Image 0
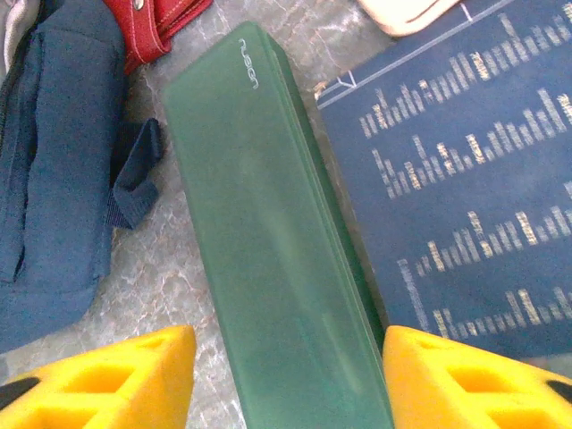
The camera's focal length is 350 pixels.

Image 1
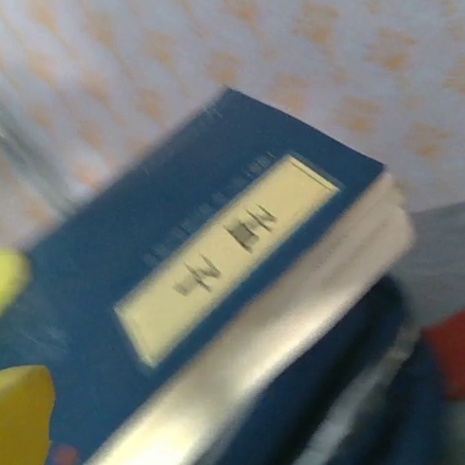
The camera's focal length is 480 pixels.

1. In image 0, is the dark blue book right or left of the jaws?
Right.
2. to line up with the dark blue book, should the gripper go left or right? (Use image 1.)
Left.
